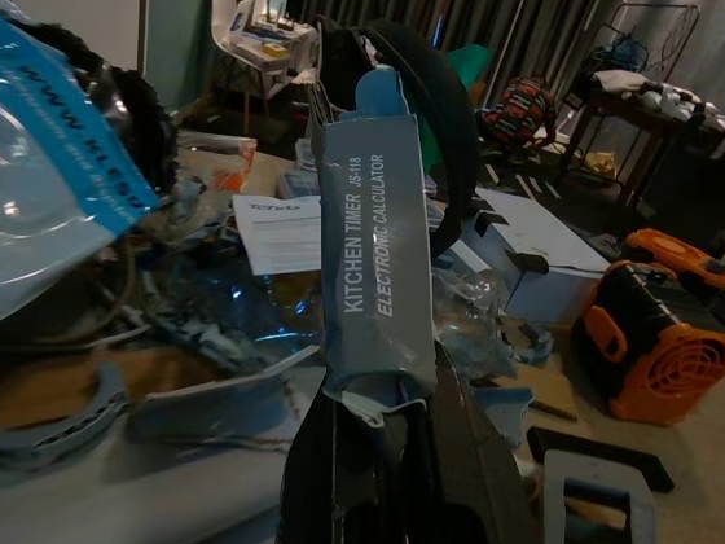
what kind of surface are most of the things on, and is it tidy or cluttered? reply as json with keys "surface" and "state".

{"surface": "table", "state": "cluttered"}

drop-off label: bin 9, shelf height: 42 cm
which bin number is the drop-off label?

the drop-off label is bin 9.

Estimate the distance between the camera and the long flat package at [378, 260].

~8.7 centimetres

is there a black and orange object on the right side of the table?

yes, there's a black and orange object on the right.

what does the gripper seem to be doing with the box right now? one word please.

holding

